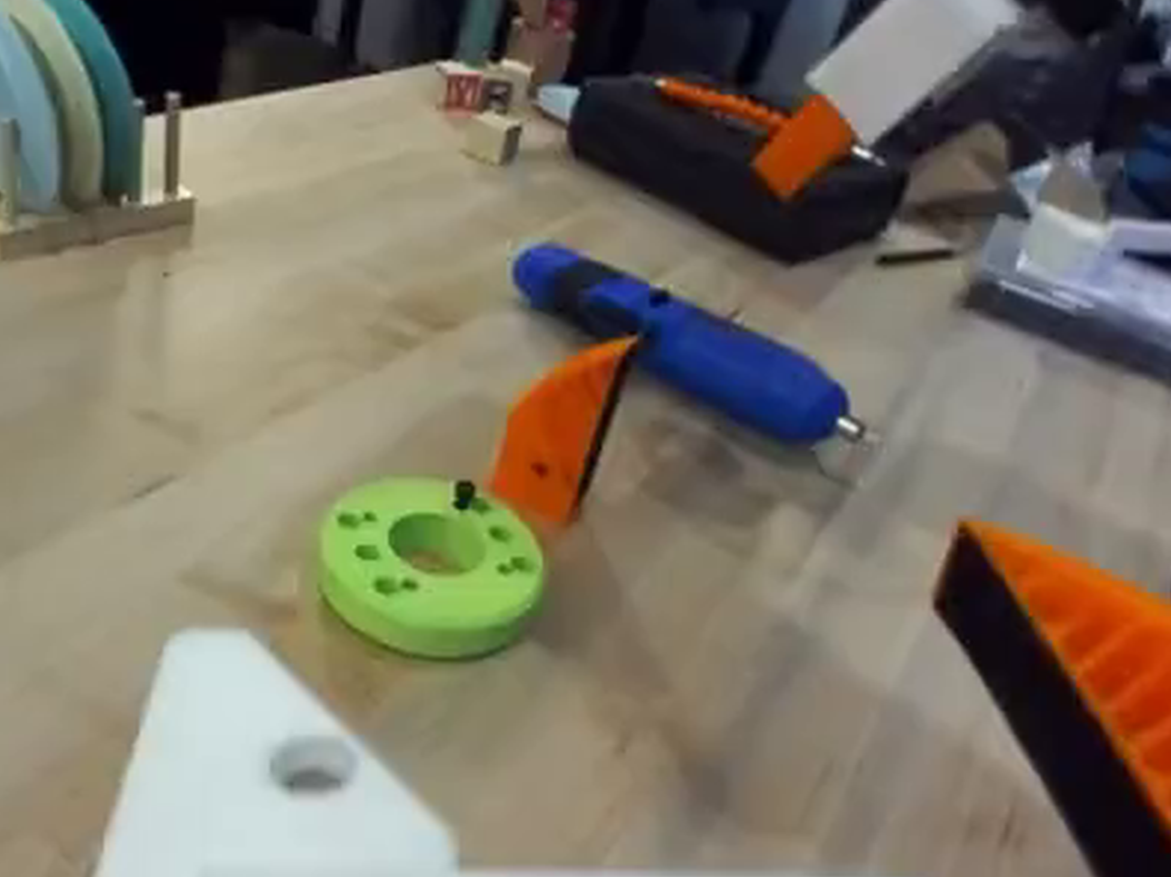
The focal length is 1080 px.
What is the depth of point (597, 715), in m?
0.388
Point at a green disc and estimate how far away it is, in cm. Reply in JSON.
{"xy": [431, 564], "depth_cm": 43.2}
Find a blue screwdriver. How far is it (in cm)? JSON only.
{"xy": [739, 371], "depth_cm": 56.1}
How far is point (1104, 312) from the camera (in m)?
0.756
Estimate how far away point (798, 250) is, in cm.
79.0
